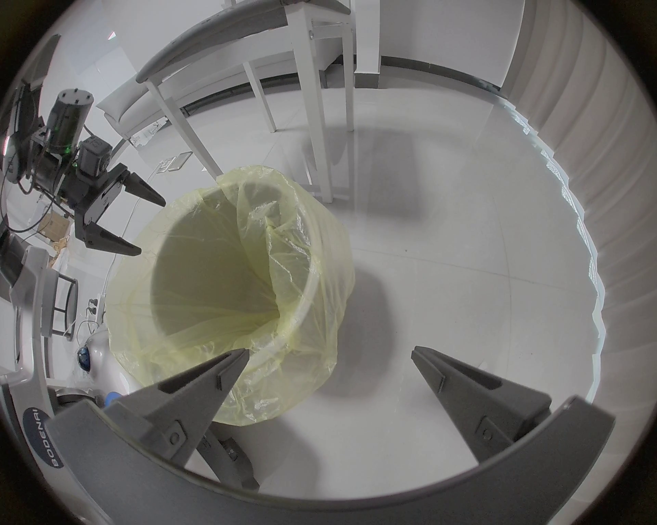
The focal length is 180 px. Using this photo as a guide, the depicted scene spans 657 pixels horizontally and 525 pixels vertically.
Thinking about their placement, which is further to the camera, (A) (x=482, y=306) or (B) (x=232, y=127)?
(B) (x=232, y=127)

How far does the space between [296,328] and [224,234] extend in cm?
19.5

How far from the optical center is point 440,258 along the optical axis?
1.241 ft

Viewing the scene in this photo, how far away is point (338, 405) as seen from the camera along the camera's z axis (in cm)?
29.7

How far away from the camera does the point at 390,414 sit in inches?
10.99

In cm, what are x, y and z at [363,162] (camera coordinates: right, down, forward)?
(11.2, -31.6, 50.9)

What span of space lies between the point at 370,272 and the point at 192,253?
336 millimetres

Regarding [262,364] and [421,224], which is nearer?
[262,364]

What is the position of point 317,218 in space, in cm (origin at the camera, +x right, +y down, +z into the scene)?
(-1.0, -4.0, 15.8)

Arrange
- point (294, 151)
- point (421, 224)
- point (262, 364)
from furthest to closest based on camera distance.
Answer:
point (294, 151) → point (421, 224) → point (262, 364)

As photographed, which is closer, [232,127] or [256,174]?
[256,174]

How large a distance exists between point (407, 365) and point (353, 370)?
110 mm

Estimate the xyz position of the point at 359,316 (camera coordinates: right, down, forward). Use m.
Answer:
(0.064, 0.112, 0.357)

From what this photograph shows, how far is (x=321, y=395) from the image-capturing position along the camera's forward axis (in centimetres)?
30.8

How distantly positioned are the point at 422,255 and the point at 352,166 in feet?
1.10

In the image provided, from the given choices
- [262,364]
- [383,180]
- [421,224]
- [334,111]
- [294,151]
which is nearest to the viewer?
[262,364]

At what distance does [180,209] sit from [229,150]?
2.111ft

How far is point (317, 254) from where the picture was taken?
15.1 cm

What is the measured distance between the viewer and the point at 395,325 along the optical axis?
0.34m

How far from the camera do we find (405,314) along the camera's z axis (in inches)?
13.64

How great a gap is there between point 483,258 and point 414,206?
8.96 inches

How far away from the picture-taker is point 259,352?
0.13 m

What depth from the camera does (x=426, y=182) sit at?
46.1cm
